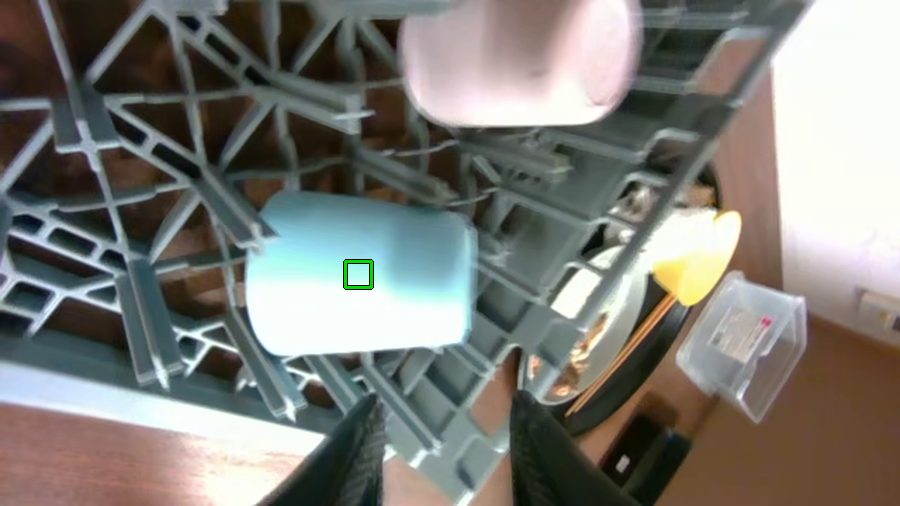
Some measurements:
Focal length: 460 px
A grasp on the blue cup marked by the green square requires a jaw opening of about 8.9 cm.
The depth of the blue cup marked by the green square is 17.6 cm.
